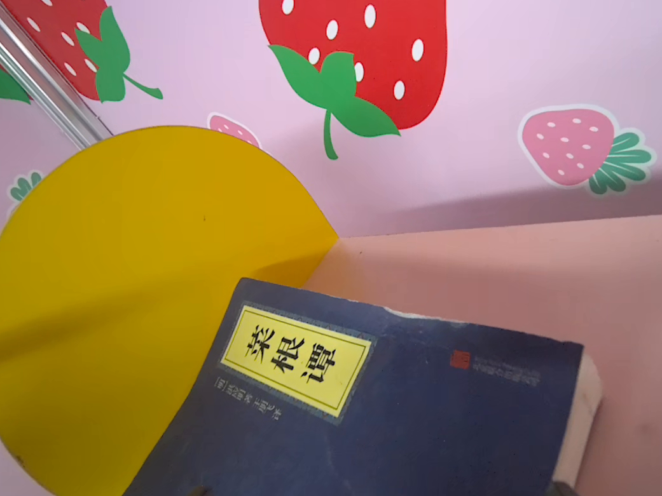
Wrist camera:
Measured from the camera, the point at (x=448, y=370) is 5.4 inches away.
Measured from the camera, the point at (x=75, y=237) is 8.3 inches away.
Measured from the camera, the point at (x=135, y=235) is 8.9 inches away.
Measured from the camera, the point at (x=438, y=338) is 5.7 inches away.
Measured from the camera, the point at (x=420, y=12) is 12.5 inches away.
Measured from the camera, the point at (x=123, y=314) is 8.7 inches away.
